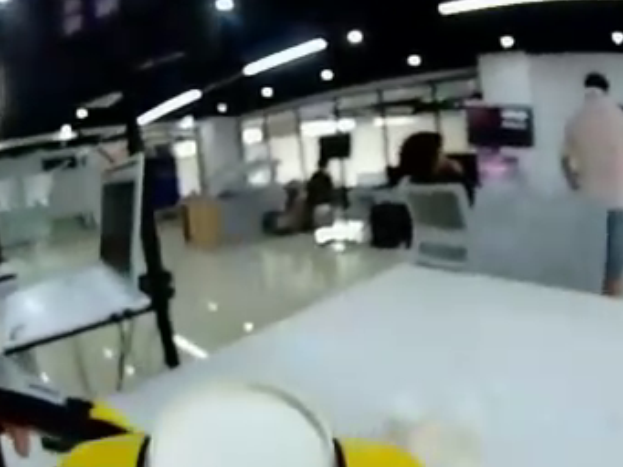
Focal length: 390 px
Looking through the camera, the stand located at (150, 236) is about 0.745 m away.
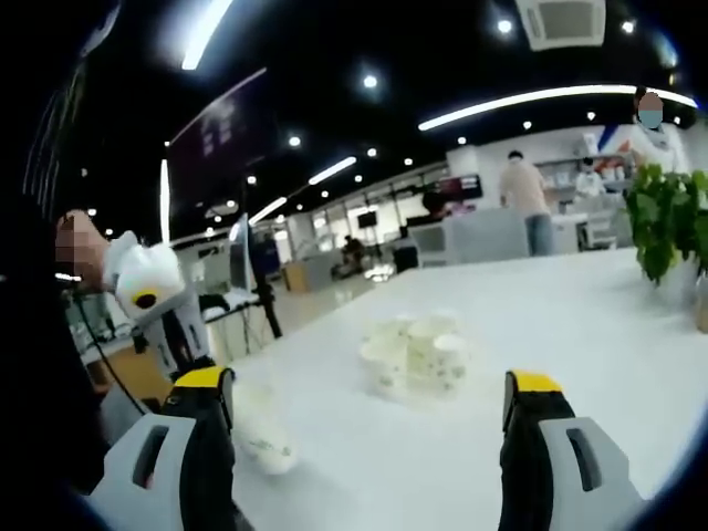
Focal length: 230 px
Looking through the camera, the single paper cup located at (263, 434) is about 0.271 m away.
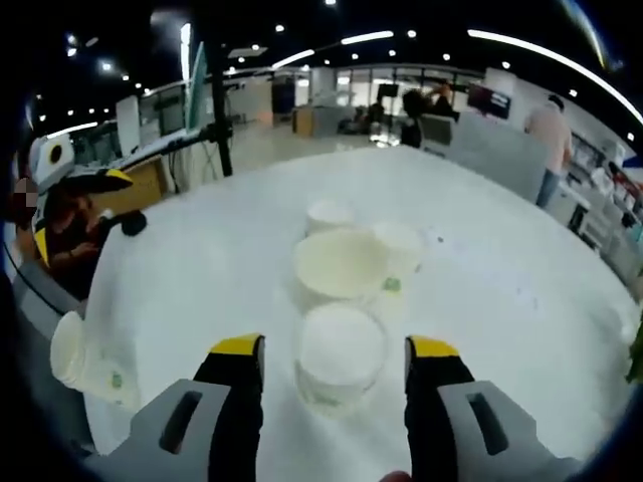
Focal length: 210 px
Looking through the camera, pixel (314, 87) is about 4.651 m away.
